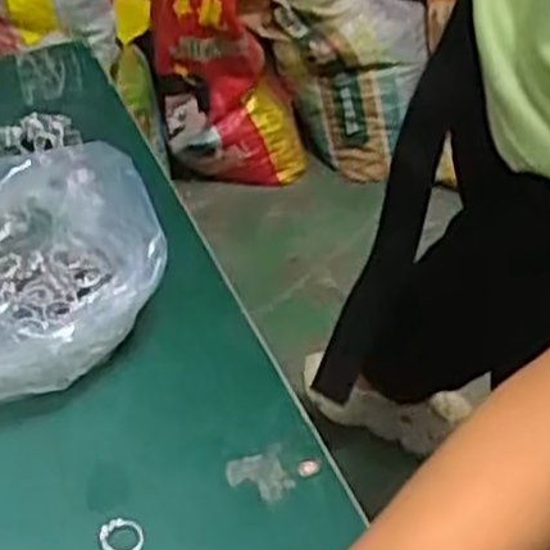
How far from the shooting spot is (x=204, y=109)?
1.834 meters

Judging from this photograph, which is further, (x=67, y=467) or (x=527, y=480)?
(x=67, y=467)

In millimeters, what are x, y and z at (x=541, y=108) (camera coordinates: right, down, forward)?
(144, -90, 548)

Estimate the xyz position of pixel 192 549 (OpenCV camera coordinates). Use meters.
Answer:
(-0.039, 0.130, 0.444)

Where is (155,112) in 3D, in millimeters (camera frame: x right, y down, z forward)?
(-227, -305, 1827)

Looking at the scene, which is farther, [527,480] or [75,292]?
[75,292]

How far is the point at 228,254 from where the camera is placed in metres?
1.731

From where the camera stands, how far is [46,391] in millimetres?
503

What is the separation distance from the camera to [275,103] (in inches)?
74.07

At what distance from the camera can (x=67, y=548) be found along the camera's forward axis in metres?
0.440

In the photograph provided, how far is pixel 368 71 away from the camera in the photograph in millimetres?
1890

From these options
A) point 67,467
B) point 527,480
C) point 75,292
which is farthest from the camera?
point 75,292

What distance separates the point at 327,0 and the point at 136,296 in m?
1.447

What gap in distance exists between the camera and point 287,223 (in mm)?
1824

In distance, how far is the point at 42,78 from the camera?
76.9 centimetres

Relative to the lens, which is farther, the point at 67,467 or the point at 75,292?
the point at 75,292

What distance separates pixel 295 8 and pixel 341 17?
0.287 feet

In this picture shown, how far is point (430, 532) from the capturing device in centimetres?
38.0

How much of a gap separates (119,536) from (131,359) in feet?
0.381

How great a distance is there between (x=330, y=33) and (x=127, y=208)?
1379mm

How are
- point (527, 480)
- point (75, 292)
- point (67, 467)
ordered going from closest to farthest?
point (527, 480) → point (67, 467) → point (75, 292)

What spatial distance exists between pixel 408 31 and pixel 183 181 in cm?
51.1

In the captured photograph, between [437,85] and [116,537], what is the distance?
0.367 meters
